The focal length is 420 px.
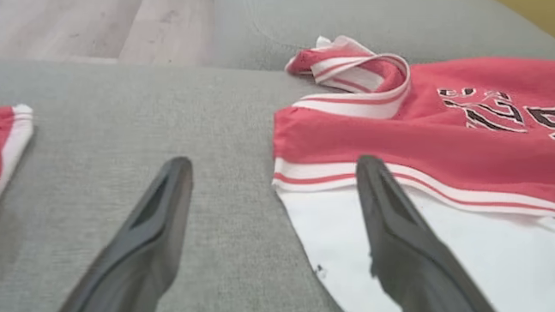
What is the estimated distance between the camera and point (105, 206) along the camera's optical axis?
0.658 feet

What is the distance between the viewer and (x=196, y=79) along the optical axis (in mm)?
335

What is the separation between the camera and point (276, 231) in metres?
0.201

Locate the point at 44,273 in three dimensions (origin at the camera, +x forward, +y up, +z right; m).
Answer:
(0.168, -0.048, -0.094)

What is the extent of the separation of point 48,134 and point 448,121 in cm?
25.3

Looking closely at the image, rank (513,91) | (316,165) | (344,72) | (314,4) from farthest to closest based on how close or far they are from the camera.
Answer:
(314,4) → (513,91) → (344,72) → (316,165)

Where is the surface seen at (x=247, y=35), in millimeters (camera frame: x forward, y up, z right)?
(576, 168, -42)

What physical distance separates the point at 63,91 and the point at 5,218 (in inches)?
5.17

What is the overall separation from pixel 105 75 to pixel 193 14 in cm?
123.9

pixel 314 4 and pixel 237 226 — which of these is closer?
pixel 237 226

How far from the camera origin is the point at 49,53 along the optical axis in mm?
1088

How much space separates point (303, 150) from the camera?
231 mm

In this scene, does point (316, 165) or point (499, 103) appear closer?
point (316, 165)

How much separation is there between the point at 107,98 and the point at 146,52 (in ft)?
3.117

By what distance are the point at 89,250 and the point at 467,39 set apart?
58.0cm

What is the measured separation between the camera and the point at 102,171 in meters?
0.219

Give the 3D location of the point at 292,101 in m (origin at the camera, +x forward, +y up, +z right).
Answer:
(0.313, 0.041, 0.011)

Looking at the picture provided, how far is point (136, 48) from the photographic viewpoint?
3.894ft

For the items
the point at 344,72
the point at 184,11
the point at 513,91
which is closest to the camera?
the point at 344,72

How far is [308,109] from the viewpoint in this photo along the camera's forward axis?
247mm

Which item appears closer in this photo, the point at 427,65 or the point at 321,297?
the point at 321,297

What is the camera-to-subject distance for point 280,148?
22.7cm

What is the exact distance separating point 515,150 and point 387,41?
352 mm
